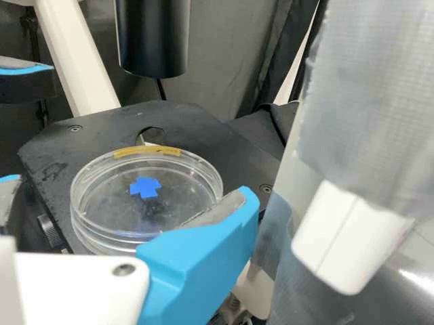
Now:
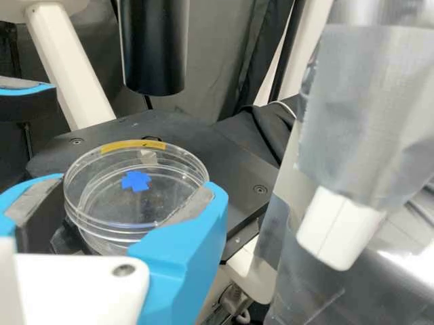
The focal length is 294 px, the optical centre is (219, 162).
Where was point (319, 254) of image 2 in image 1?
[318, 269]
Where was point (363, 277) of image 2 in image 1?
[378, 303]
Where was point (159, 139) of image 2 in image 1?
[164, 132]
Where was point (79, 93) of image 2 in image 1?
[82, 79]
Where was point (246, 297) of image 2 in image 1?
[244, 308]
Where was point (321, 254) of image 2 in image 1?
[322, 269]
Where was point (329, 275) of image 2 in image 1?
[334, 295]
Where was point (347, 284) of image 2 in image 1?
[358, 308]
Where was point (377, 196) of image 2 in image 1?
[403, 195]
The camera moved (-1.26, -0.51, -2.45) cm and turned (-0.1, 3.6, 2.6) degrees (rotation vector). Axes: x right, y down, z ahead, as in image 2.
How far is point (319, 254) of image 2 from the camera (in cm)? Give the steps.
Same point in image 1: (318, 269)
Lens distortion: small
Without the rotation = (318, 269) rotated by (0.1, -3.6, -2.6) degrees = (302, 262)
Disparity in x = 302 - 319 = -17 px
Pixels from centre = 302 - 219 = 83 px
Depth = (focal length * move right - pixels from centre * move ahead) / disparity = (294 * (-1.26) - 83 * (-2.45)) / (-17) = (-370.44 - (-203.35)) / (-17) = -167.09 / (-17) = 9.8 cm
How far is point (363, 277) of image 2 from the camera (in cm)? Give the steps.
Same point in image 1: (378, 303)
Lens distortion: small
Without the rotation = (378, 303) rotated by (0.1, -3.6, -2.6) degrees = (361, 291)
Disparity in y = 291 - 277 = 14 px
Pixels from centre = 291 - 162 = 129 px
Depth = (focal length * move down - pixels from centre * move ahead) / disparity = (294 * (-0.51) - 129 * (-2.45)) / 14 = (-149.94 - (-316.05)) / 14 = 166.11 / 14 = 11.9 cm
